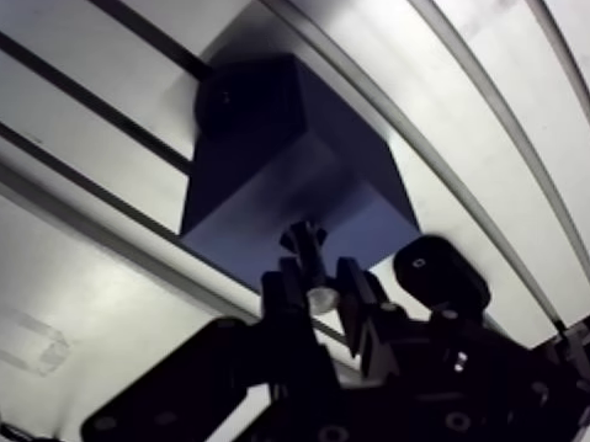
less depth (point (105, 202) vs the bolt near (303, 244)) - The bolt near (303, 244)
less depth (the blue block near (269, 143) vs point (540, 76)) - The blue block near (269, 143)
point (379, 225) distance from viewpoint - 19.5 cm
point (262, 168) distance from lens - 17.2 cm
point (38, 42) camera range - 19.3 cm
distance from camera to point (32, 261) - 27.8 cm
